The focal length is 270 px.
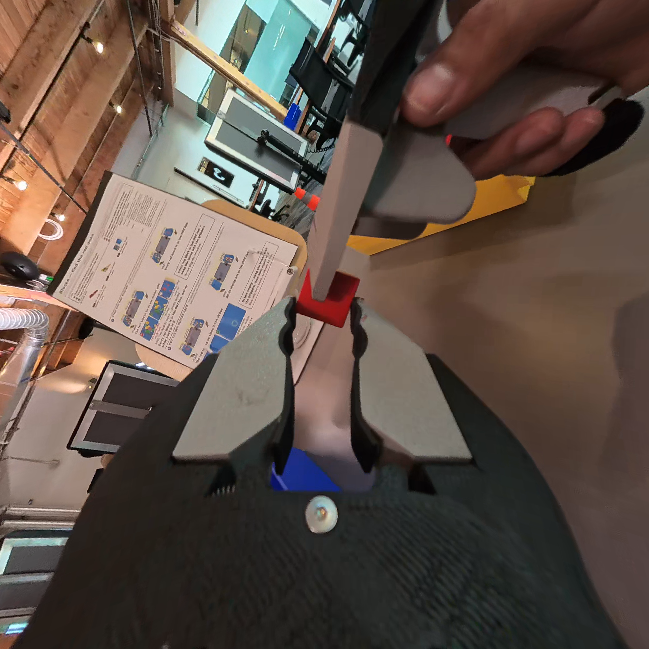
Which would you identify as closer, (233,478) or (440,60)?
(233,478)

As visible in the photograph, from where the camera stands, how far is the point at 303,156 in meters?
1.011

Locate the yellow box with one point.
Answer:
[432, 229]

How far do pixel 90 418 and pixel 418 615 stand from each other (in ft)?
3.267

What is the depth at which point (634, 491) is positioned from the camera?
6.07 inches

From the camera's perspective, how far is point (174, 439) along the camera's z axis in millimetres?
67

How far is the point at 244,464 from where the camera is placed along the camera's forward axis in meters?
0.064

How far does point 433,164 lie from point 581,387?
19.3 cm

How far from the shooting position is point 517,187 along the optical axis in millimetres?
258

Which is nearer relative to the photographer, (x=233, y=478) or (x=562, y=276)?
(x=233, y=478)

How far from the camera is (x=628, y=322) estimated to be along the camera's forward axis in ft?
0.596

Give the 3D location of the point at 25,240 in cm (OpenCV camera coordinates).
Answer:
(-420.4, -118.1, 382.9)

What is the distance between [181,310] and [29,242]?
17.254 ft

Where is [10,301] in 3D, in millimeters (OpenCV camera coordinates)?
(-4131, -305, 3588)

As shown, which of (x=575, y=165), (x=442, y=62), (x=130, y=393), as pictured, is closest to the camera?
(x=442, y=62)

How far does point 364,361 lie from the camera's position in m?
0.093

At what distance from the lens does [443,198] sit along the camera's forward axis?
0.107m

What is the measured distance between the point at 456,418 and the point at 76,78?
630.4 cm

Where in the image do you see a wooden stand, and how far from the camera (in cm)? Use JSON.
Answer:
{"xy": [293, 238], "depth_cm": 50.5}
